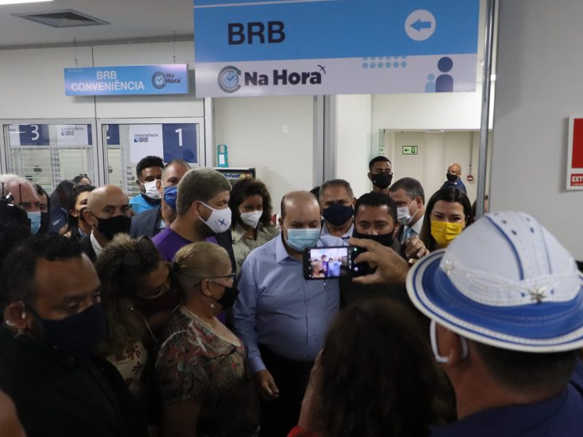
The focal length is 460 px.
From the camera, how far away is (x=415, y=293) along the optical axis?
1009mm

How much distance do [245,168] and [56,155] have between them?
9.95 ft

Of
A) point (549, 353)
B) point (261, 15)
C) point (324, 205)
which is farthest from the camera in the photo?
point (324, 205)

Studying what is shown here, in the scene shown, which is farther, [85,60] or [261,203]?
[85,60]

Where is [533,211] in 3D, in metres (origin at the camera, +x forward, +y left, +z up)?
(2.05, -1.08, 0.03)

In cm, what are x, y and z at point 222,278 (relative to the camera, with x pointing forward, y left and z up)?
(191, 29, -25)

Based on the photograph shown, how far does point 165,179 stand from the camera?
390 centimetres

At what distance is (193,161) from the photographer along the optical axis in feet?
22.1

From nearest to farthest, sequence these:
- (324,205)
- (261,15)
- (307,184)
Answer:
1. (261,15)
2. (324,205)
3. (307,184)

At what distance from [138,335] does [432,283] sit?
3.78ft

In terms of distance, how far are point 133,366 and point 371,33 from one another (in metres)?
1.74

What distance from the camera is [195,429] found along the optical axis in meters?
1.66

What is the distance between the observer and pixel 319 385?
1.19 metres

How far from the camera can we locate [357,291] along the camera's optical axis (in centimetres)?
224

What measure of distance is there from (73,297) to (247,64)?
4.58 ft

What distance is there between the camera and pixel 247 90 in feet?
7.62

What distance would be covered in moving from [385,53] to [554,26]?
69cm

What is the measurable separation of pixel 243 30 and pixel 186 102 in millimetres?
4582

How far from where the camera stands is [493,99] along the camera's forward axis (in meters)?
2.05

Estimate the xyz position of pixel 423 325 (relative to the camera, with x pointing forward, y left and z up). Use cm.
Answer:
(146, -42, -34)

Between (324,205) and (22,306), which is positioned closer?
(22,306)

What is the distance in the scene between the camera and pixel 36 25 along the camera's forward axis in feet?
19.4

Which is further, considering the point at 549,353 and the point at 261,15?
the point at 261,15
